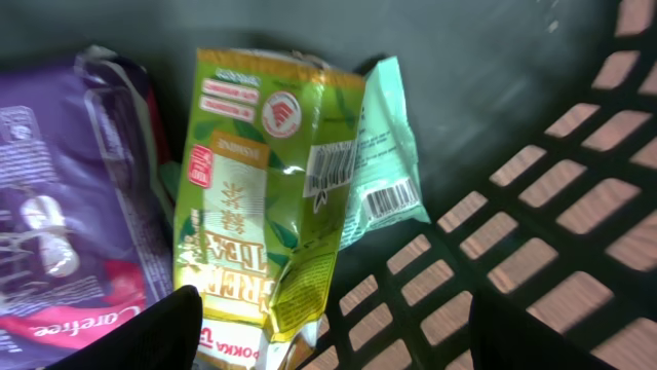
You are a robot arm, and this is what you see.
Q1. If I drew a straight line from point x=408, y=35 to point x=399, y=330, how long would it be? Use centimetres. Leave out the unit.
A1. 14.7

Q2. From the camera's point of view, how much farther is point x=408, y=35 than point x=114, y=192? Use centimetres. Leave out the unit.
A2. 4.3

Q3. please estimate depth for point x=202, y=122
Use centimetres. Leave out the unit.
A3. 12.4

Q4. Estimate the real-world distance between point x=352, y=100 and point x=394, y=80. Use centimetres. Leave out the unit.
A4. 5.0

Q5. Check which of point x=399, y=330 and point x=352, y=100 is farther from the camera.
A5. point x=399, y=330

